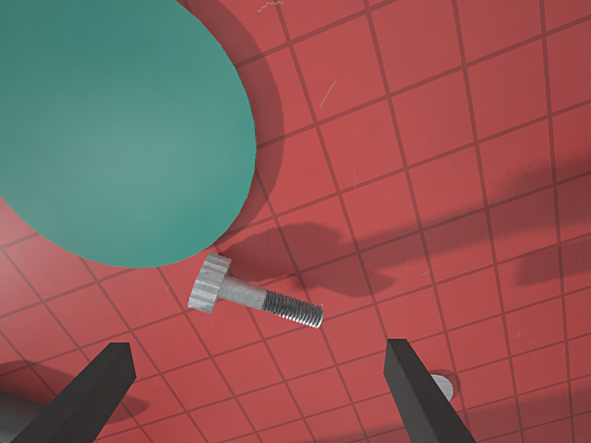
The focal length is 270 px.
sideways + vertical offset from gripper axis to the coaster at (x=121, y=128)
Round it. 4 centimetres left, then 7 centimetres up
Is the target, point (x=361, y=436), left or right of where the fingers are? right
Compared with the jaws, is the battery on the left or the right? left
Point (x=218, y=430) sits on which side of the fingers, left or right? left
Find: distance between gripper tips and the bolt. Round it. 2 centimetres
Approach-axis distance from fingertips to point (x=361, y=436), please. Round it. 3 centimetres
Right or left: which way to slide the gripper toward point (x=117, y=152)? left
